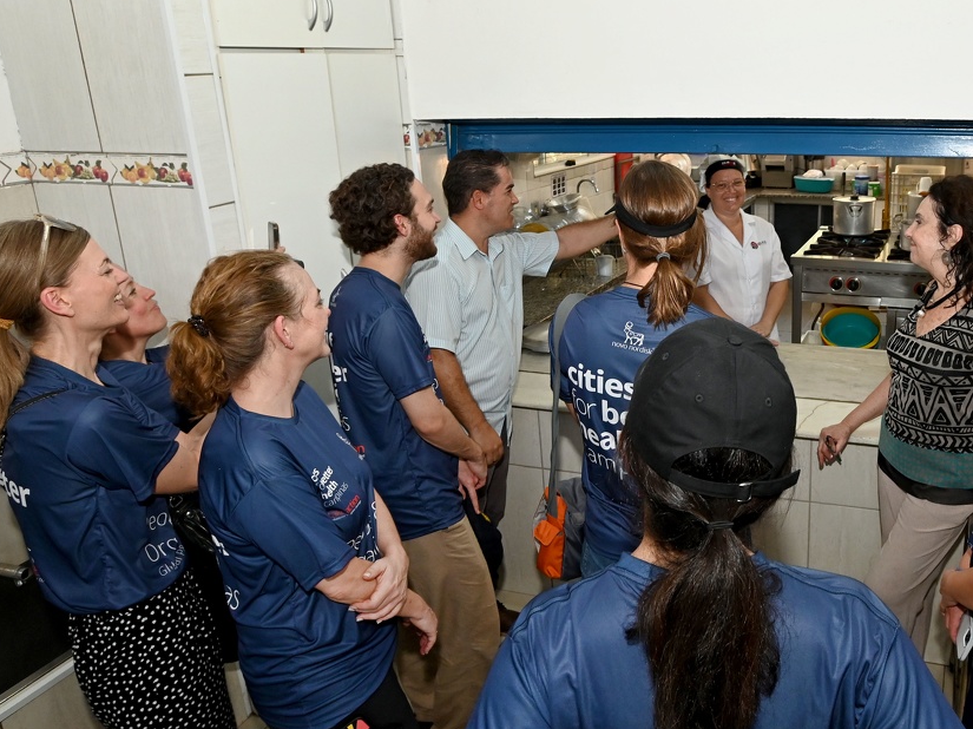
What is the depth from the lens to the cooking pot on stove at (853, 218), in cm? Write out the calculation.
Edge pixels: (833, 215), (874, 215)
Physical span across the view ≈ 17.9 cm
Span in pixels = 874 − 833 = 41 px
Focal length ≈ 1010 px
Depth = focal length × physical span ÷ span in pixels = 1010 × 17.9 ÷ 41 = 441.0 cm
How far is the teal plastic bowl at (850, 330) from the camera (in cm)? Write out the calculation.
Edge pixels: (820, 327), (880, 327)
Physical span across the view ≈ 24.9 cm
Span in pixels = 880 − 820 = 60 px
Depth = focal length × physical span ÷ span in pixels = 1010 × 24.9 ÷ 60 = 419.1 cm
